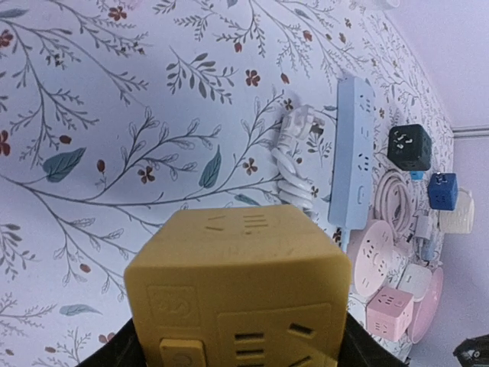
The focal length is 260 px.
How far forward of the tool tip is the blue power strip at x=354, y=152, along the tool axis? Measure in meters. 0.182 m
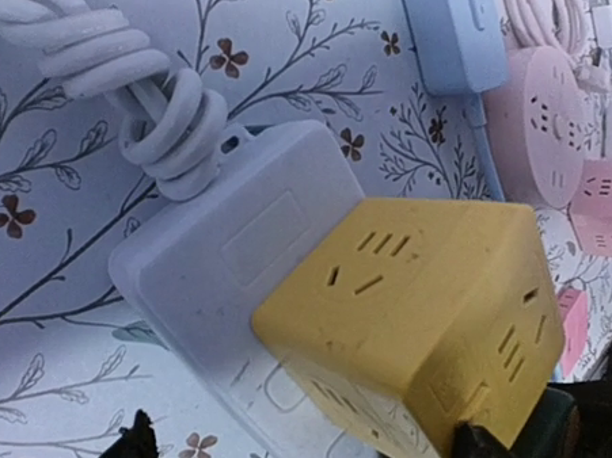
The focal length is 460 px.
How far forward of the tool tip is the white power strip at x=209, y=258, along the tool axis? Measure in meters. 0.036 m
